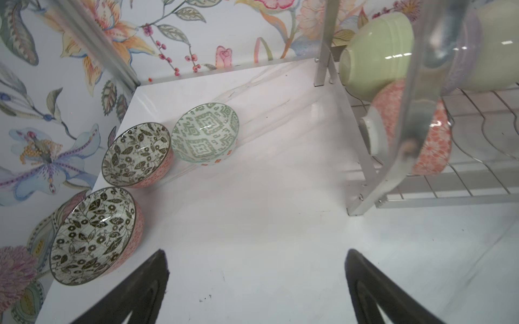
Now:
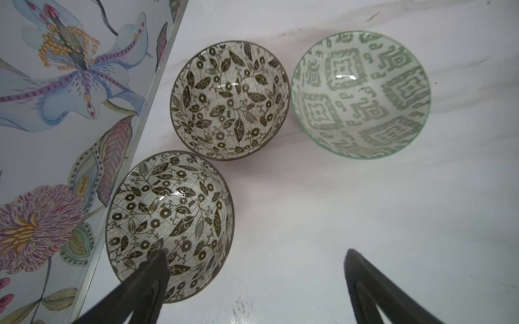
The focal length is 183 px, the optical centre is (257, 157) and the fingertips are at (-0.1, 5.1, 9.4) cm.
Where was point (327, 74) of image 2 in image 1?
[202, 127]
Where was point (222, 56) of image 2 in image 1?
[136, 133]
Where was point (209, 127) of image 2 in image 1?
[134, 175]
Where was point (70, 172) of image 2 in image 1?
[30, 235]
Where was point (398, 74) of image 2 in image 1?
[230, 117]
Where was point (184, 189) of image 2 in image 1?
[115, 220]
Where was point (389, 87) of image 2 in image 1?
[231, 124]
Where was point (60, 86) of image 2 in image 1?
[31, 175]
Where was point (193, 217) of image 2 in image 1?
[122, 237]
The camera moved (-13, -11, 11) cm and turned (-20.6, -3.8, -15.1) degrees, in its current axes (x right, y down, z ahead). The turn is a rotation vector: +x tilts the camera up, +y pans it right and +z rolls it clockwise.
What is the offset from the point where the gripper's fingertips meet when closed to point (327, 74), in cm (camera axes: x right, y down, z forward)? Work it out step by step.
In image 1: (202, 127)
Lens distortion: small
Without the rotation = (202, 127) rotated by (20.6, 3.8, 15.1) degrees = (228, 39)
Shift in x = 228 - 327 = -99 px
Pixels from centre = 228 - 257 = -29 px
Depth = (focal length * move right - pixels from centre * move ahead) / shift = (183 * (-13) - (-29) * 11) / (-99) = (-2379 - (-319)) / (-99) = -2060 / (-99) = 20.8 cm
Right of the camera ~ 8.1 cm
Down from the camera ~ -8.8 cm
From the fingertips = (right, down, depth) - fingertips = (8.1, -8.8, 20.8) - (-0.1, 5.1, 9.4) = (8.2, -13.9, 11.4) cm
If I closed now, would that point be between the fingertips? no
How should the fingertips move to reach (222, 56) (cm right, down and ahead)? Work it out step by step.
In image 1: (136, 133)
Lens distortion: small
Without the rotation = (136, 133) rotated by (20.6, 3.8, 15.1) degrees = (156, 28)
Shift in x = 156 - 222 = -66 px
Pixels from centre = 156 - 257 = -101 px
Depth = (focal length * move right - pixels from centre * move ahead) / shift = (183 * (-13) - (-101) * 11) / (-66) = (-2379 - (-1111)) / (-66) = -1268 / (-66) = 19.2 cm
Right of the camera ~ -3.7 cm
Down from the camera ~ -9.9 cm
From the fingertips = (right, down, depth) - fingertips = (-3.7, -9.9, 19.2) - (-0.1, 5.1, 9.4) = (-3.6, -15.0, 9.8) cm
If I closed now, would that point be between the fingertips? no
